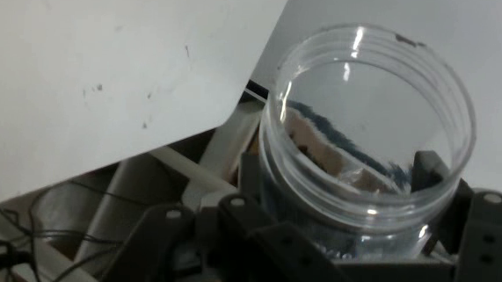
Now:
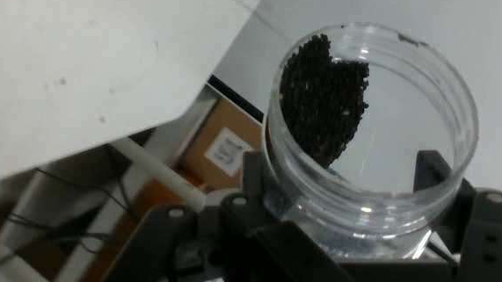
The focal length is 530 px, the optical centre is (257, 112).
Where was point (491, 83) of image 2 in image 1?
out of view
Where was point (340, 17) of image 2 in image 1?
[376, 11]
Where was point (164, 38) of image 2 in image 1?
[194, 42]
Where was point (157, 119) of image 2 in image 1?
[201, 126]
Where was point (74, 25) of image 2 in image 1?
[101, 32]
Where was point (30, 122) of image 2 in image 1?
[73, 128]
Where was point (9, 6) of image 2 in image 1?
[36, 14]
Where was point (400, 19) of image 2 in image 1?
[438, 5]
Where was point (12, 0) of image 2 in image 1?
[38, 8]
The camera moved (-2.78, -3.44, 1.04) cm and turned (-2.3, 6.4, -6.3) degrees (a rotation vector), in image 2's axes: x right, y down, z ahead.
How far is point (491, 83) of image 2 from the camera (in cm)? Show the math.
Match in image 1: out of view, so can't triangulate
Depth by eye ≈ 107.6 cm
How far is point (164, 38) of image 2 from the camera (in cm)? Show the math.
Match in image 1: (194, 42)
Lens distortion: small
With the camera's turn undone = (194, 42) rotated by (2.3, -6.4, 6.3) degrees = (142, 9)
Disparity in y = 9 - 38 = -29 px
Pixels from centre = 9 - 112 = -103 px
Depth = (focal length · move down - pixels from centre · move ahead) / disparity = (530 · (-3.44) - (-103) · 1.04) / (-29) = (-1823.2 - (-107.12)) / (-29) = -1716.08 / (-29) = 59.2 cm
